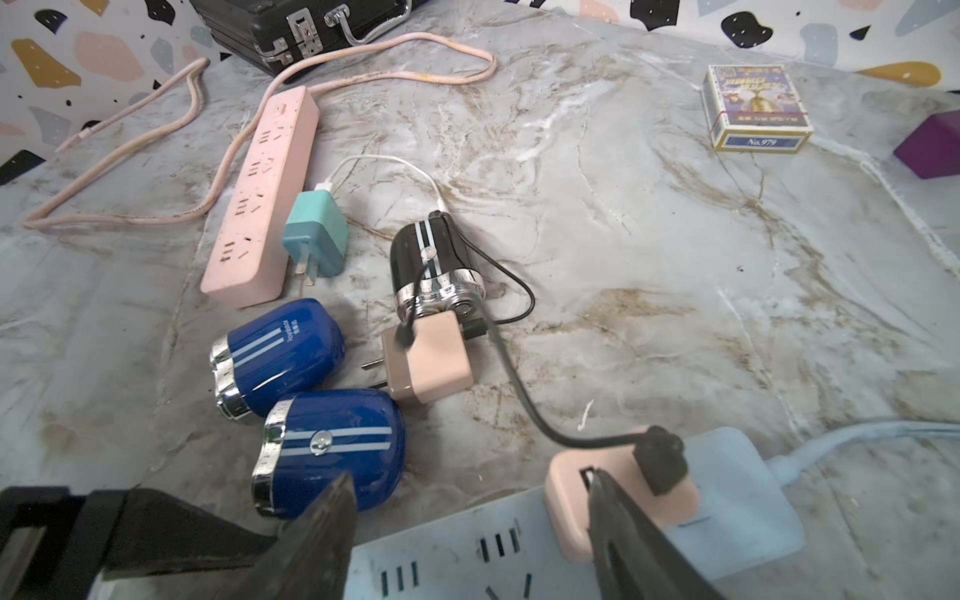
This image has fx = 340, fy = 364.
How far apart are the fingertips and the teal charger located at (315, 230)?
Around 7.5 in to the teal charger located at (315, 230).
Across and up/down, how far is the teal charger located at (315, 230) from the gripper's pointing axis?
The sideways and vertical offset from the gripper's axis to the teal charger located at (315, 230) is 4.2 in left and 1.0 in up.
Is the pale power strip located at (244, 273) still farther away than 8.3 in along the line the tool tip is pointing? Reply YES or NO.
NO
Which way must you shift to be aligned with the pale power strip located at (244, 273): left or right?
For the pale power strip located at (244, 273), it's left.
